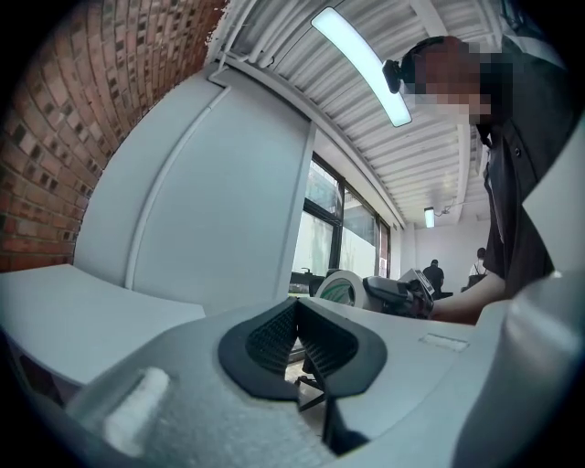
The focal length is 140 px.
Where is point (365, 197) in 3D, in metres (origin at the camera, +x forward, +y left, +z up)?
(2.620, -1.465, 0.651)

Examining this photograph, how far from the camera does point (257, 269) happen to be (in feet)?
2.872

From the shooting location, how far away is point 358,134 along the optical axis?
1658 millimetres

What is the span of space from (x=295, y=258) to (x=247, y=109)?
1.528 m

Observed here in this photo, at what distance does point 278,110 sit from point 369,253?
2916 mm

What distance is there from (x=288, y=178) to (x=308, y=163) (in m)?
0.327

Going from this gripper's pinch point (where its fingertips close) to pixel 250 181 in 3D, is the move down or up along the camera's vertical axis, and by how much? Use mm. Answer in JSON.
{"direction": "up", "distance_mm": 392}

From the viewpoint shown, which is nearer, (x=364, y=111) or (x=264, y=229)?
(x=264, y=229)

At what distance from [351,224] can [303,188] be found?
1.494 meters

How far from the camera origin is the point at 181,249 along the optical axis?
61.9 centimetres

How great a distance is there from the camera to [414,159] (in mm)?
1692

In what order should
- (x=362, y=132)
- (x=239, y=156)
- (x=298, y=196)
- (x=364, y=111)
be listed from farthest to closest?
(x=362, y=132) > (x=364, y=111) > (x=298, y=196) > (x=239, y=156)

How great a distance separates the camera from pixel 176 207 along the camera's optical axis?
62.4cm

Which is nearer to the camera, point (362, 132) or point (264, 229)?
point (264, 229)

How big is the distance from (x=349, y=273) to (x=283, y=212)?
892mm

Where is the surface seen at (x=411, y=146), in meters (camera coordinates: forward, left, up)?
(1.507, -1.769, 1.245)

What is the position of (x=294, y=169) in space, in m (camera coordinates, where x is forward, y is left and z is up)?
(1.184, -0.010, 0.540)

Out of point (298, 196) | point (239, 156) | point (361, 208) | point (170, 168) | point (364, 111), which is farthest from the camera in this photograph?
point (361, 208)

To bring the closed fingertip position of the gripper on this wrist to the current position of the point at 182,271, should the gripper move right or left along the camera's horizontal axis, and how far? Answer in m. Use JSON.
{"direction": "left", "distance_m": 0.604}

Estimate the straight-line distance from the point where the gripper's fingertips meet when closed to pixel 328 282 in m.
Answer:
0.143

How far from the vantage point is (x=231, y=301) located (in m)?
0.745

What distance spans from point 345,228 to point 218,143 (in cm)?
201.5

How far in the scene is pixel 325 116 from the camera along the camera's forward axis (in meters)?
1.457

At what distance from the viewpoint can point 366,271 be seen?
2.542m

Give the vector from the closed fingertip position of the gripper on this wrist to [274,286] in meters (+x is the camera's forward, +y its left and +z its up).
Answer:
(0.826, 0.143, -0.352)

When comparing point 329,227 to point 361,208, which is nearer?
point 329,227

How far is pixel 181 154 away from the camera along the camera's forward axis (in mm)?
642
